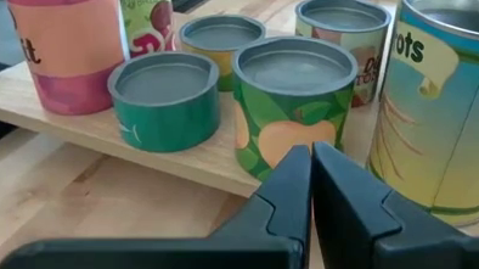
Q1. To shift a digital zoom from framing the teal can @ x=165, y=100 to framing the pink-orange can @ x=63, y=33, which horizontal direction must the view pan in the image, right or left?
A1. Left.

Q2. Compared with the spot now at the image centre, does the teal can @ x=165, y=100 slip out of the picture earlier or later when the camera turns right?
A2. Earlier.

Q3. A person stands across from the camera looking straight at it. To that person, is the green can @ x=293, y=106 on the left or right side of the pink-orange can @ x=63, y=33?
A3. Left.

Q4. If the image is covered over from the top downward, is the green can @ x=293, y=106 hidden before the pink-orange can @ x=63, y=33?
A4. No.

